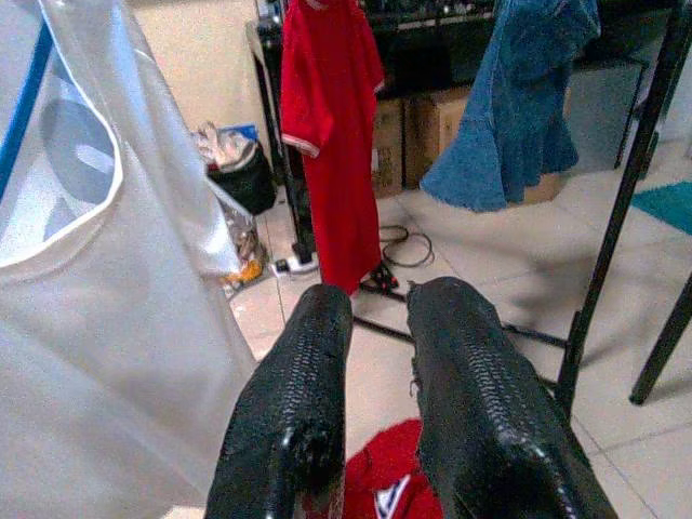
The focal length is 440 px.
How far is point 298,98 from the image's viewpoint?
76.3cm

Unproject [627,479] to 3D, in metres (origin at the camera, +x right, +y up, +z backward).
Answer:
(0.493, -0.397, -0.756)

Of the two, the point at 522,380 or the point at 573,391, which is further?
the point at 573,391

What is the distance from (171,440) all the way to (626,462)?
81.4 cm

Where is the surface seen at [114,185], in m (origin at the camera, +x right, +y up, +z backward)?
(-0.139, 0.040, -0.262)

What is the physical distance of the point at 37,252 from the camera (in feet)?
0.750

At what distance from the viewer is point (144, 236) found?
285mm

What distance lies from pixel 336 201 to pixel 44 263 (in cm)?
72.3

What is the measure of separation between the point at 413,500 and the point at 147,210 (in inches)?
25.77

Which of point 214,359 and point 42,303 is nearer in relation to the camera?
point 42,303

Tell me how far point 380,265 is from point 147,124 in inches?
38.04

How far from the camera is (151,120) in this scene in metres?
0.313

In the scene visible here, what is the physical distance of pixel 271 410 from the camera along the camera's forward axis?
2.40 inches

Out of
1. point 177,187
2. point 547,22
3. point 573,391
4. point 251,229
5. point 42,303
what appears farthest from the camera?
point 251,229

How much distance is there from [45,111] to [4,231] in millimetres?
76

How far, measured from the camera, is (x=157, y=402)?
1.030 feet

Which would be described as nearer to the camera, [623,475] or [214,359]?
[214,359]

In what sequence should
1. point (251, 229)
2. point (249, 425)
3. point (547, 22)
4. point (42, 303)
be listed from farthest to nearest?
point (251, 229)
point (547, 22)
point (42, 303)
point (249, 425)

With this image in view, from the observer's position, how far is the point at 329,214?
3.023 ft

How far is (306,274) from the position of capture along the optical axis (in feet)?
4.184

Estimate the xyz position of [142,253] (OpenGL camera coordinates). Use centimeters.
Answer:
(-13.3, -0.1, -28.6)

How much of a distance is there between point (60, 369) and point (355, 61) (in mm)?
799

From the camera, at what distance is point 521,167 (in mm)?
752
